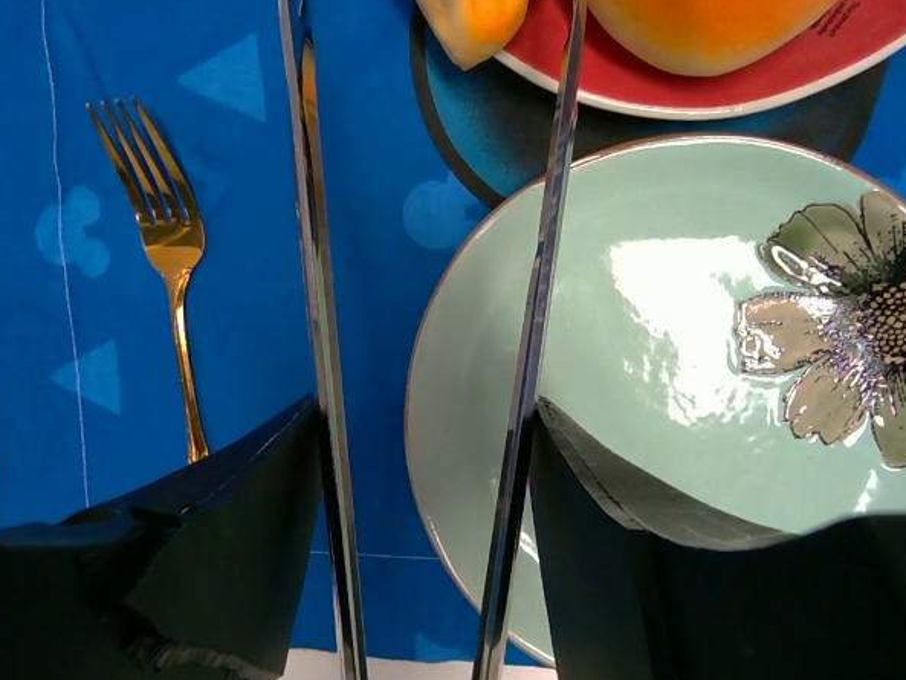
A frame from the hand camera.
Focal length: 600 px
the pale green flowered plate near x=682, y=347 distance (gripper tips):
11.0 cm
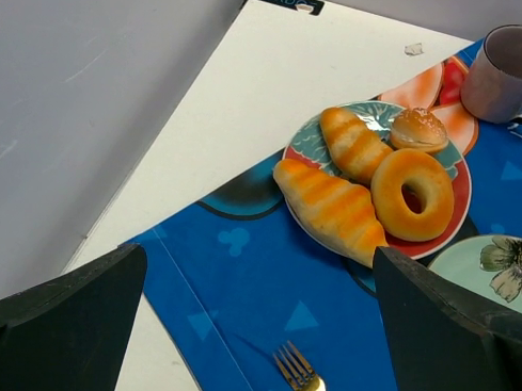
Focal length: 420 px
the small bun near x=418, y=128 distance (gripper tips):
35.9 cm
